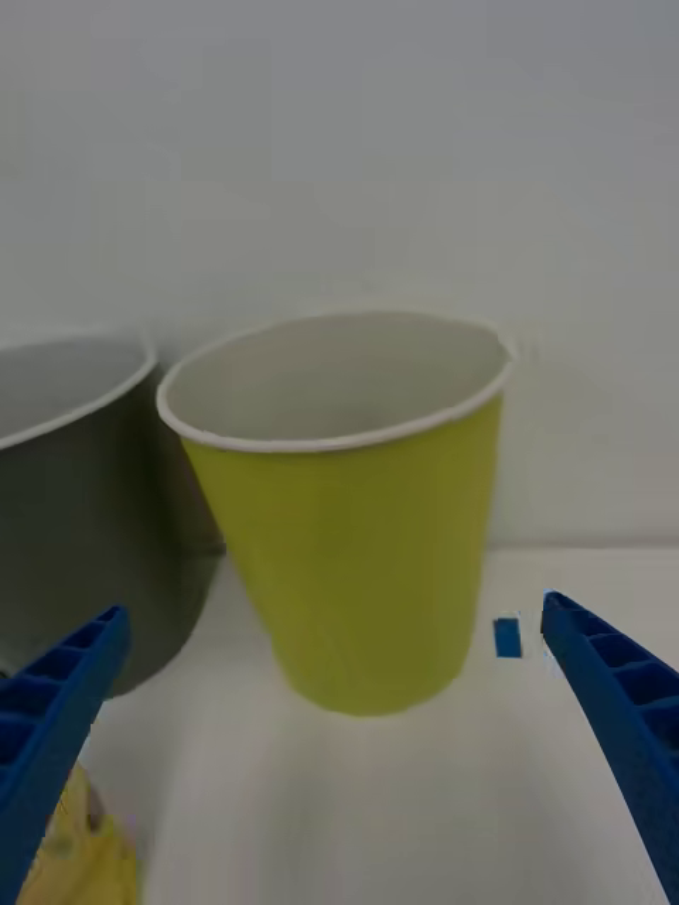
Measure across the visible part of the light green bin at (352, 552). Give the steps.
Real size ~ 26.9 cm
Edge pixels: (290, 683), (343, 315)
Size in the image = sqrt((343 - 290)**2 + (683 - 315)**2) = 372 px
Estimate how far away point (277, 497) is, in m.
0.269
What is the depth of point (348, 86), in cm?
34.0
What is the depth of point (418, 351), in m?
0.396
